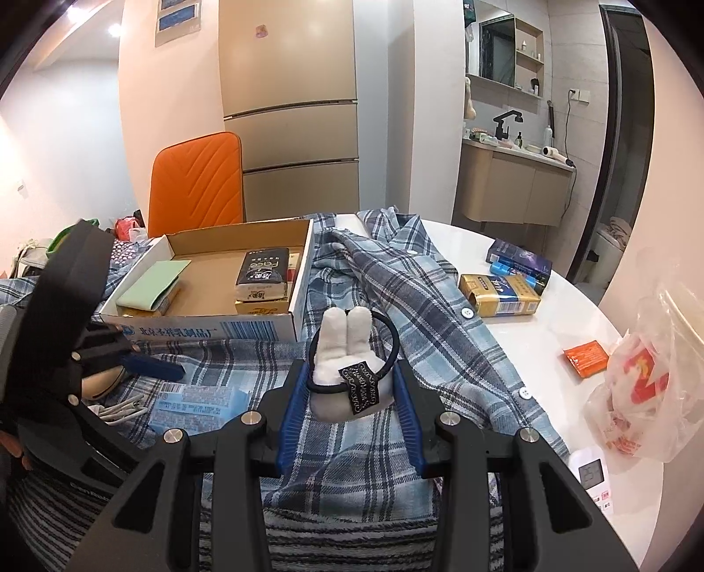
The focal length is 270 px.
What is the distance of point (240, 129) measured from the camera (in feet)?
2.742

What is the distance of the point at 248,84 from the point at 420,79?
69.0cm

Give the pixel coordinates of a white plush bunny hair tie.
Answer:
(347, 357)

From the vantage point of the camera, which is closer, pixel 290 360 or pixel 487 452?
pixel 487 452

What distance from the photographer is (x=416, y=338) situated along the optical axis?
0.216m

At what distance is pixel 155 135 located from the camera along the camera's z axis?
1108 millimetres

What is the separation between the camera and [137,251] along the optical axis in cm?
39.3

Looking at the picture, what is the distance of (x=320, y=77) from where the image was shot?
0.752 meters

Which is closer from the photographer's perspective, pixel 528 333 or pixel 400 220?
pixel 528 333

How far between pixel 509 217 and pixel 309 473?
1559 millimetres

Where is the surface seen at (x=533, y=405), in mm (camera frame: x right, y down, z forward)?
(147, 88, 169)

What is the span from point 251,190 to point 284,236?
805mm

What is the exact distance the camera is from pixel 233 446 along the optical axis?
0.060 meters

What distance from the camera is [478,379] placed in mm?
177

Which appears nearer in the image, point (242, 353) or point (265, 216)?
point (242, 353)

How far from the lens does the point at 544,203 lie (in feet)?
4.011

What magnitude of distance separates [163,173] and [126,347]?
0.688 m

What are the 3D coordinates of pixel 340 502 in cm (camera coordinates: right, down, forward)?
(-0.7, 11.8, 12.2)
